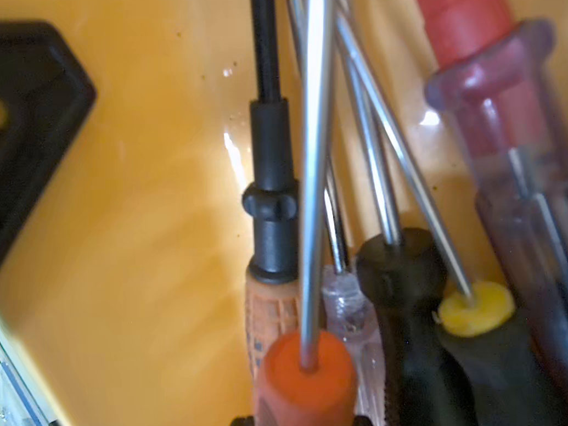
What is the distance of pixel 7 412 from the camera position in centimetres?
50.1

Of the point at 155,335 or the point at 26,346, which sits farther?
the point at 155,335

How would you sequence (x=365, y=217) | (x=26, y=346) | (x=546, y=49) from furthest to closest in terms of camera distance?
1. (x=365, y=217)
2. (x=26, y=346)
3. (x=546, y=49)

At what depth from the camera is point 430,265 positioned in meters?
0.086

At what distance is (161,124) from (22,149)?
3.6 centimetres

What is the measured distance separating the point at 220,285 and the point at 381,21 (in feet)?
0.287

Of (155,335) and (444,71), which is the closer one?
(444,71)

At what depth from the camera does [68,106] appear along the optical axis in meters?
0.081

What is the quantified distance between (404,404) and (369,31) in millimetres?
84

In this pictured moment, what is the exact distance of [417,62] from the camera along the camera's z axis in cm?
8.6

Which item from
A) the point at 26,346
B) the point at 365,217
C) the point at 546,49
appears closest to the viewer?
the point at 546,49

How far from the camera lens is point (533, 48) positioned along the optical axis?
6.2cm

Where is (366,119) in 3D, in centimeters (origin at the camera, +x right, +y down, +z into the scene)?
(2.1, -2.1, 9.3)

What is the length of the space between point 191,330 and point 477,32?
105 mm

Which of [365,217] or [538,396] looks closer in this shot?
[538,396]

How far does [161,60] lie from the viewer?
100 millimetres

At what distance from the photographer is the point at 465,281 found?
8.3 cm

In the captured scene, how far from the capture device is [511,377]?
0.241 feet

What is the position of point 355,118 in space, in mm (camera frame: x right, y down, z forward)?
(18, -22, 95)

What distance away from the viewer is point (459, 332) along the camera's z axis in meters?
0.079

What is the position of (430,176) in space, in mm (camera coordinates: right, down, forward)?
(37, -8, 93)

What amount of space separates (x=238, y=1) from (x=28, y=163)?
0.063 metres

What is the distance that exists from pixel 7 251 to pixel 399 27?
0.093 m
